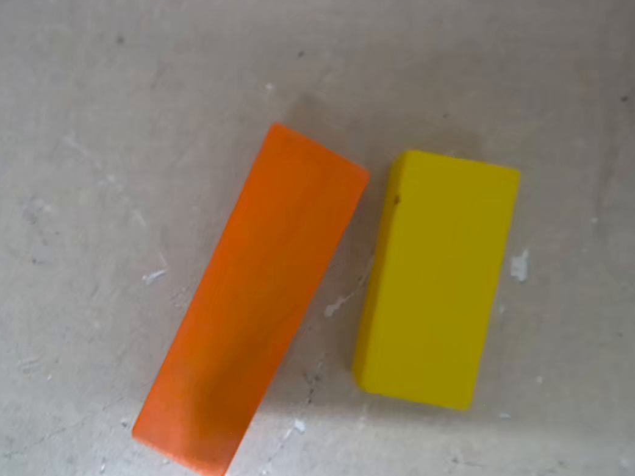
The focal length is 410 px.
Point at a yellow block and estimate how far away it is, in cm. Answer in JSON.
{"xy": [436, 280], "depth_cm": 10.7}
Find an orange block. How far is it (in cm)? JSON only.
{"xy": [251, 301], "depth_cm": 11.1}
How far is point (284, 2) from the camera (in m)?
0.117
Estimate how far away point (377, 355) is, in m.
0.110
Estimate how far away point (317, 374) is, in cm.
12.6
